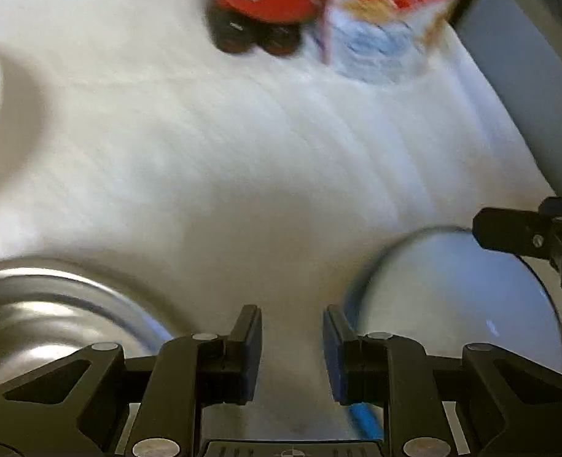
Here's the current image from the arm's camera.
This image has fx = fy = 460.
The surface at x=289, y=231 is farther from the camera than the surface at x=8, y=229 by 6.1 cm.
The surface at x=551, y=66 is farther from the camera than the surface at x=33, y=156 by 7.7 cm.
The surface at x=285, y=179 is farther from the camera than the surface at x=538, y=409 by 27.2 cm.
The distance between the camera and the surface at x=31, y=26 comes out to 30.6 cm.
